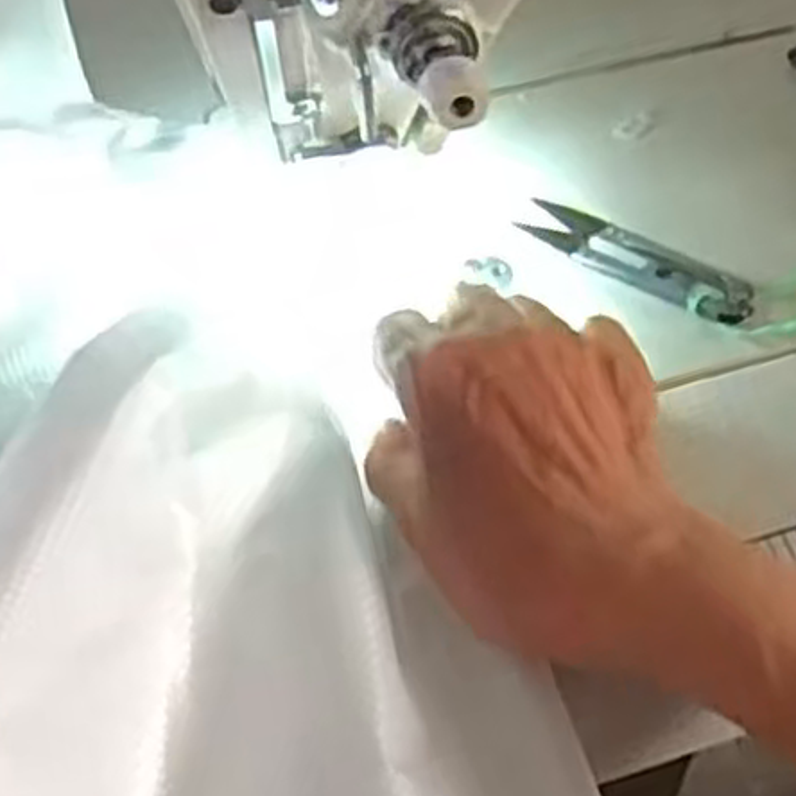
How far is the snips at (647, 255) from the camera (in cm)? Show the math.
Opposite edges: (517, 223), (746, 321)
Actual size ≈ 9.0 cm
Size in the image = √((746 - 517)² + (321 - 223)²) = 249 px
Focal length ≈ 1270 px
Depth = focal length · actual size / size in the image = 1270 · 9.0 / 249 = 45.9 cm
